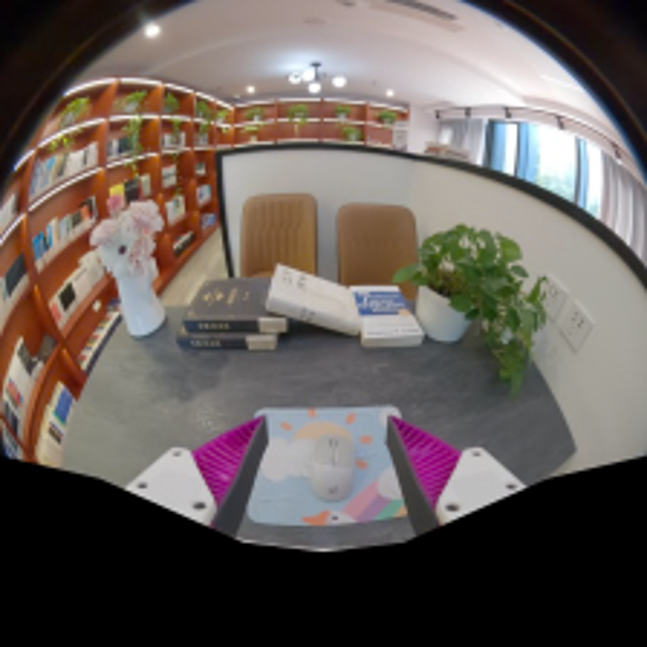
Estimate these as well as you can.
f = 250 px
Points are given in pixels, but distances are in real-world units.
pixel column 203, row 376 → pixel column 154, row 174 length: 2364 mm
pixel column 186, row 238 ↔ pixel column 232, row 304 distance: 2804 mm
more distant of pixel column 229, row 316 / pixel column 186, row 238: pixel column 186, row 238
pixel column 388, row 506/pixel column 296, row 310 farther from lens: pixel column 296, row 310
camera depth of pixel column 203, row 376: 463 mm
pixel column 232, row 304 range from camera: 543 mm
